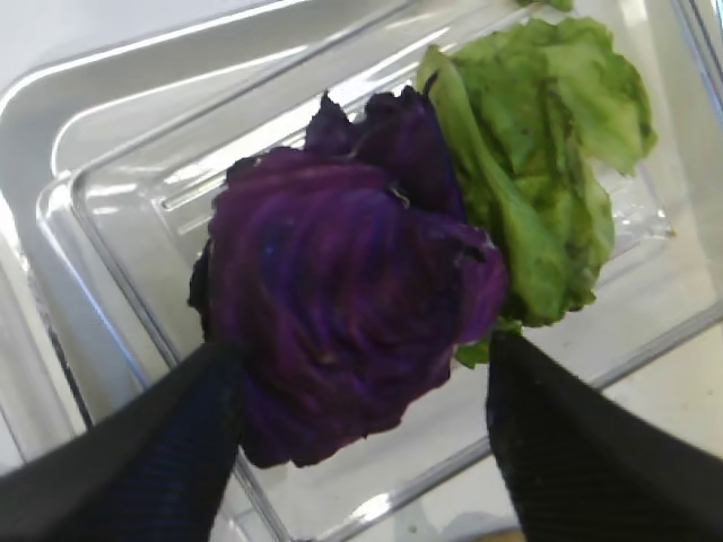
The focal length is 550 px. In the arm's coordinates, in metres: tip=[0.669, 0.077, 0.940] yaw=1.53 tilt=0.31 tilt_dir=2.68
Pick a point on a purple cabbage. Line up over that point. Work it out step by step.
Purple cabbage: at (340, 306)
Where the gripper would land: (343, 320)
Gap right in the picture ≈ 0.000 m
Gap up in the picture ≈ 0.005 m
Picture right, in the arm's axes = (cos(yaw), sin(yaw)) = (cos(1.53), sin(1.53)) = (0.041, 0.999)
Picture up, in the arm's axes = (-sin(yaw), cos(yaw)) = (-0.999, 0.041)
Move = gap right × picture right + gap up × picture up = 0.000 × (0.041, 0.999) + 0.005 × (-0.999, 0.041) = (-0.005, 0.000) m
New position = tip + move = (0.669, 0.077) + (-0.005, 0.000) = (0.664, 0.077) m
Distance to move = √((-0.005)² + 0.000²) = 0.005 m
Lined up before the move (within 0.02 m)? 0.005 < 0.02, so yes
